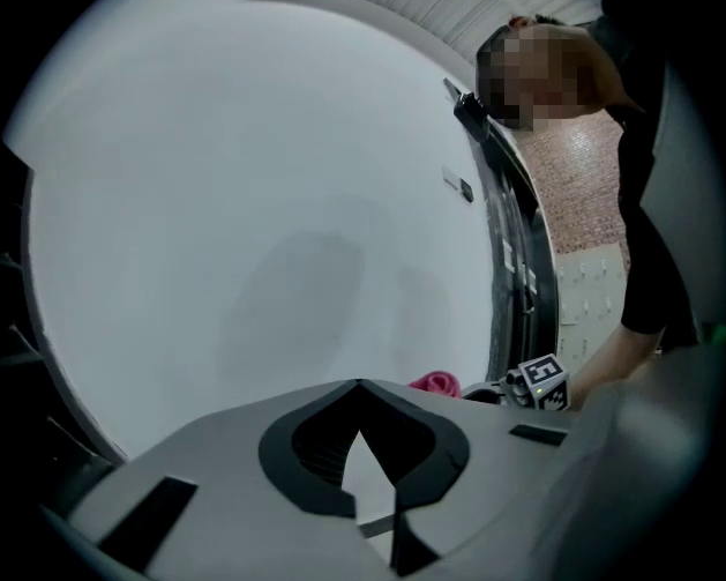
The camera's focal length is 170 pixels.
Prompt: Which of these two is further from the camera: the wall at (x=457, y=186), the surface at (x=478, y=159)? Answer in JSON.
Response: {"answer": "surface at (x=478, y=159)"}

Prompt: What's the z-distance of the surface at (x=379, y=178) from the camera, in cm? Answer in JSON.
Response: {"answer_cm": 42.6}

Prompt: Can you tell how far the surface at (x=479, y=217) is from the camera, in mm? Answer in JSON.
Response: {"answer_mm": 648}

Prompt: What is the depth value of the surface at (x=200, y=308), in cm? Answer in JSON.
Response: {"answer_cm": 22.7}

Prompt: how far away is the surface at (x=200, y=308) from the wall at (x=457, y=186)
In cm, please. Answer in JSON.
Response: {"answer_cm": 88.6}

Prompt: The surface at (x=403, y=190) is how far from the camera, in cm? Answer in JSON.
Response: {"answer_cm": 45.9}

